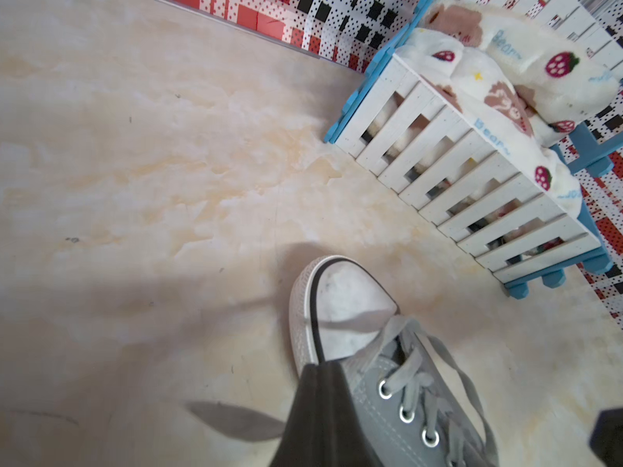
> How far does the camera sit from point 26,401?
0.112 metres
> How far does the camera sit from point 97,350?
0.129 metres
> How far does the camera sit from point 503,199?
0.262 metres
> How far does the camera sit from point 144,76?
0.220 metres
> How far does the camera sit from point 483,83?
0.297 metres
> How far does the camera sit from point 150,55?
0.234 metres
